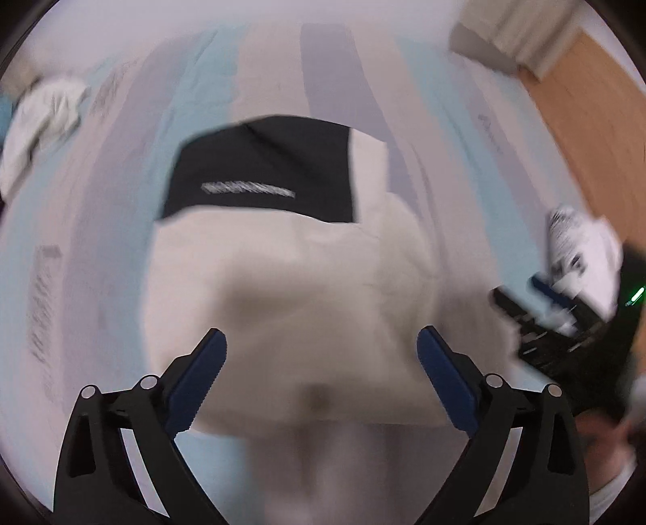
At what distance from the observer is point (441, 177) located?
1.275 ft

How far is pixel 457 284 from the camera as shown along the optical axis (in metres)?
0.324

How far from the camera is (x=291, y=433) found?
22.4 centimetres

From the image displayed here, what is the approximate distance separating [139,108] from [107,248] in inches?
13.33

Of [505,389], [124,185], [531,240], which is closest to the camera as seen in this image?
[505,389]

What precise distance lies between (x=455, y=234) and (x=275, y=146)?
11.81 inches

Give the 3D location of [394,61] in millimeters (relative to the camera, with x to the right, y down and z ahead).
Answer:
(199, -544, 473)

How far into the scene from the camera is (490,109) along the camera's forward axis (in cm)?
50.6

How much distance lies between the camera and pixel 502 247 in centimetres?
36.0

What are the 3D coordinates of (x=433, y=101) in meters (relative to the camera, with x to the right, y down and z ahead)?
(0.274, -0.394, 0.457)

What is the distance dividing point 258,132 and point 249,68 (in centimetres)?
36.9

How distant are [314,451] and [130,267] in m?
0.321

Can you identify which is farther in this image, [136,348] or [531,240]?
[531,240]

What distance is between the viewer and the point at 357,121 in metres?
0.399

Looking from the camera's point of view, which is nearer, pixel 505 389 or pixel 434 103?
pixel 505 389

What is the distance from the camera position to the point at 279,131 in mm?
219

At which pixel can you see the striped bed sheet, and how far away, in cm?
[120,242], 26.6 cm

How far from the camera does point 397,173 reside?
37.6 centimetres
